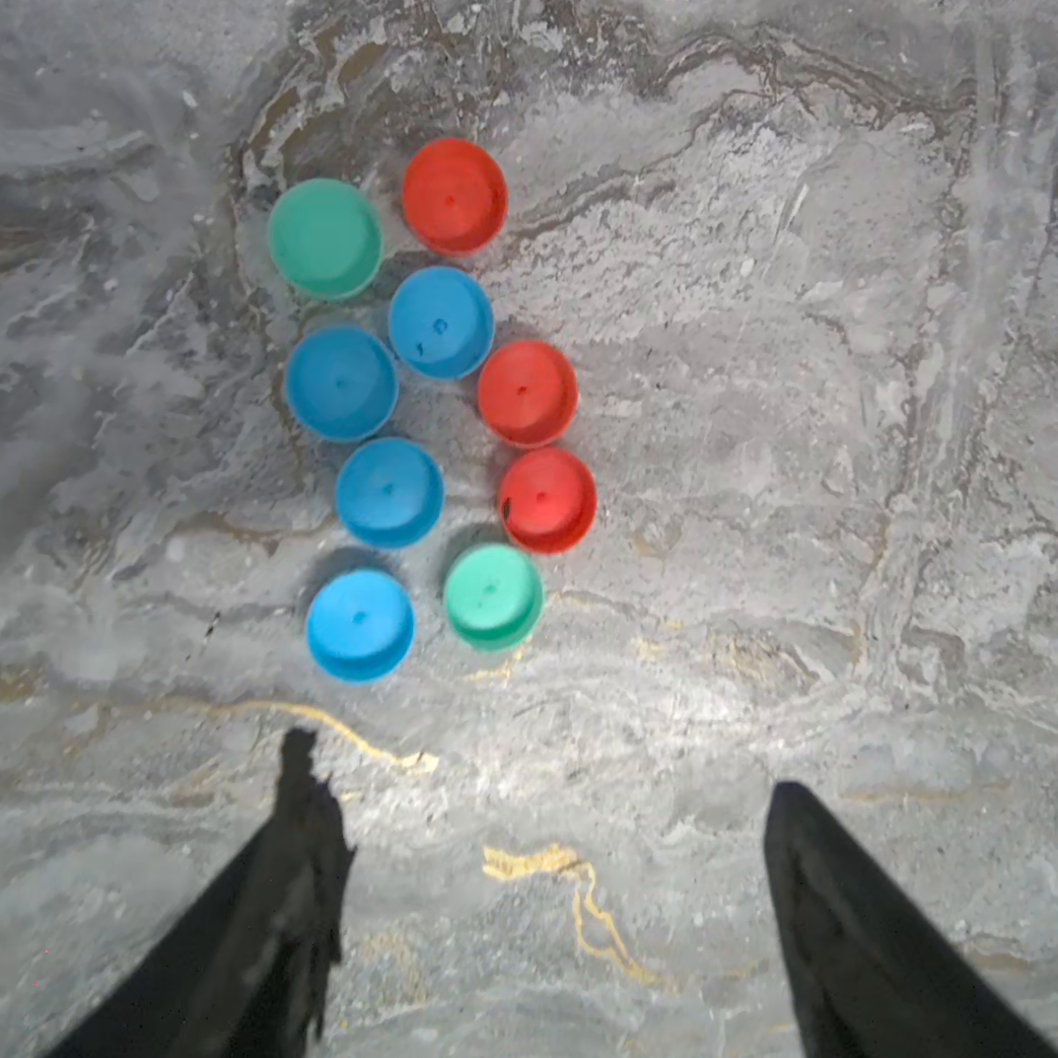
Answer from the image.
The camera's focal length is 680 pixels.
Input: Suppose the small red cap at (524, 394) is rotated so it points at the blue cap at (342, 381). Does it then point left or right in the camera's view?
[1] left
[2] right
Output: 1
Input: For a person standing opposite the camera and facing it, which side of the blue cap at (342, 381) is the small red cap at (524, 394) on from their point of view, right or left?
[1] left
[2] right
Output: 1
